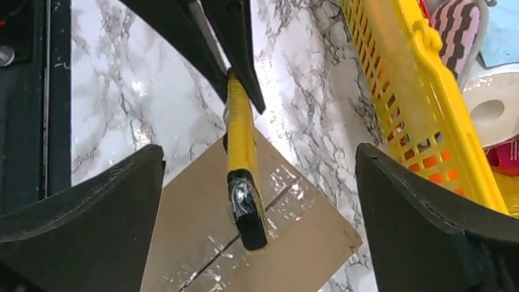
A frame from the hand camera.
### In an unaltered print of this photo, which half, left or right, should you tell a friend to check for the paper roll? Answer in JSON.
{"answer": "right"}

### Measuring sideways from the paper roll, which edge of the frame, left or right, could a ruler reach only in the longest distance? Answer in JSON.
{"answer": "left"}

